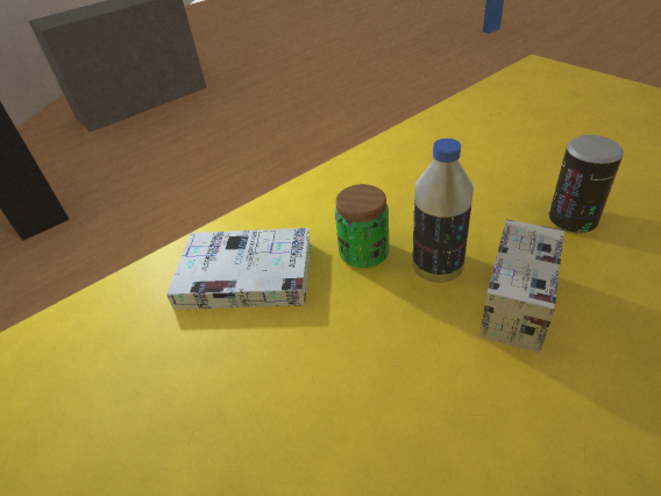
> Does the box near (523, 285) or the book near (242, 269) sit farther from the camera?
book
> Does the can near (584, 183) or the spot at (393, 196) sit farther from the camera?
spot at (393, 196)
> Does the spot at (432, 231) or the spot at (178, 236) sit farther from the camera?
spot at (178, 236)
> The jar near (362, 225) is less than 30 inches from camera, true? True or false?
True
